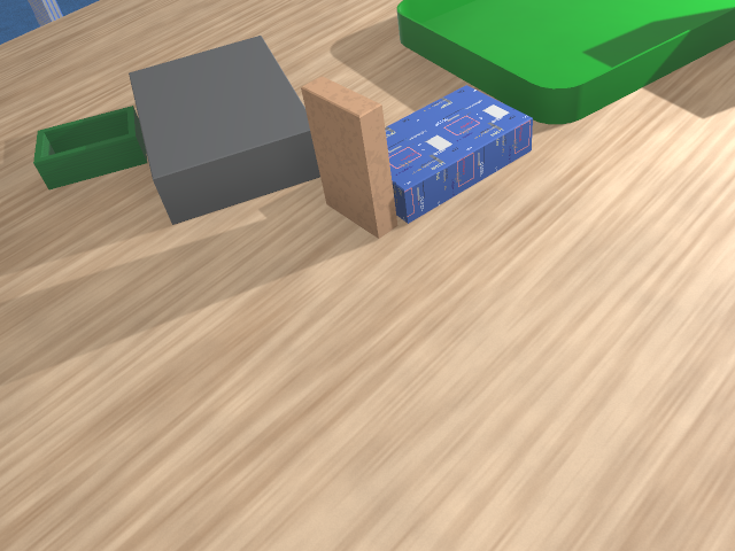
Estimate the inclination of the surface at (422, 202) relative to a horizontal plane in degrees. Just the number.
90
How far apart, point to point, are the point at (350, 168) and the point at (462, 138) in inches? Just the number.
3.5
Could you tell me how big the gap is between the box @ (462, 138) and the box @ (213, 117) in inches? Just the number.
0.7
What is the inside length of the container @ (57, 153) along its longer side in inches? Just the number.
2.7
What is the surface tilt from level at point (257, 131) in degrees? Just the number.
0
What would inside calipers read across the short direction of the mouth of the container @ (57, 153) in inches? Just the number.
1.5
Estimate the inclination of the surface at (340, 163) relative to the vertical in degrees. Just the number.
0
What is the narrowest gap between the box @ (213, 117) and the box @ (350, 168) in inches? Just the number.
1.1
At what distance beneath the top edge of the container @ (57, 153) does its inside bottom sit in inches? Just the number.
0.8
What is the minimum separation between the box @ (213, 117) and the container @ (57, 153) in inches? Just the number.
0.2
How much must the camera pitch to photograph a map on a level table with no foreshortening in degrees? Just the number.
46
